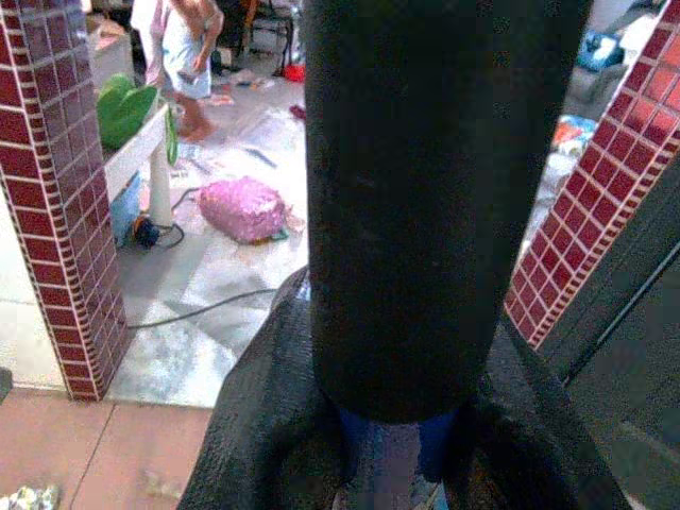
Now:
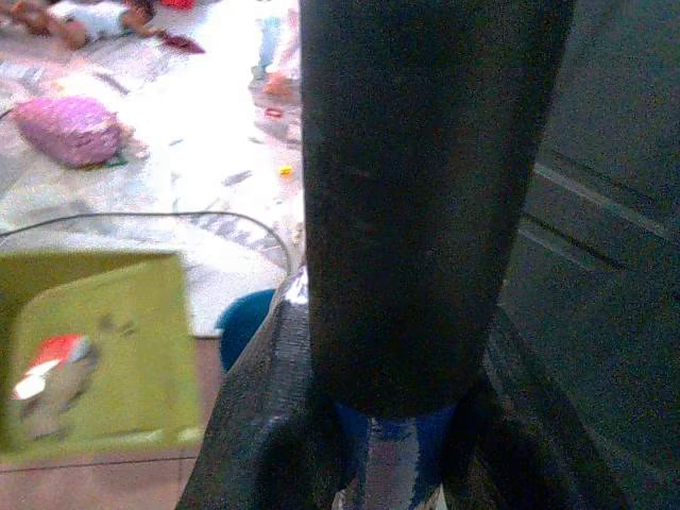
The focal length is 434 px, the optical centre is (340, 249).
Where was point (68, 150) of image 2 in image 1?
[245, 228]
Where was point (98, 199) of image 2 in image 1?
[269, 274]
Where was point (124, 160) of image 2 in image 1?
[285, 235]
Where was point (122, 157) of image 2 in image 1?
[284, 232]
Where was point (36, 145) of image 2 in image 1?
[216, 223]
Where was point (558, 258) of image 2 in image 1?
out of view
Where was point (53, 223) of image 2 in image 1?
[238, 299]
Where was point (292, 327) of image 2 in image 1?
on the gripper
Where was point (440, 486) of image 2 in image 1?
on the gripper
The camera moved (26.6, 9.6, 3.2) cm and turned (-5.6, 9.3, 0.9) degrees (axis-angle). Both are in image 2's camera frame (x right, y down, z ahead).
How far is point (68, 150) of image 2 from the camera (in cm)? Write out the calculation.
Match in image 1: (245, 228)
Lens distortion: small
With the camera's turn undone = (245, 228) rotated by (5.6, -9.3, -0.9) degrees = (166, 185)
Shift in x = 166 − 68 = 98 px
Pixels from centre = 166 − 340 = -174 px
Depth = (focal length × move right − pixels from centre × move ahead) / shift = (434 × 26.6 − (-174) × 3.2) / 98 = (11544.4 − (-556.8)) / 98 = 12101.2 / 98 = 123.5 cm
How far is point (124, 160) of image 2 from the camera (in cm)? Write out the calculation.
Match in image 1: (285, 235)
Lens distortion: small
With the camera's turn undone = (285, 235) rotated by (5.6, -9.3, -0.9) degrees = (210, 192)
Shift in x = 210 − 124 = 86 px
Pixels from centre = 210 − 340 = -130 px
Depth = (focal length × move right − pixels from centre × move ahead) / shift = (434 × 26.6 − (-130) × 3.2) / 86 = (11544.4 − (-416)) / 86 = 11960.4 / 86 = 139.1 cm
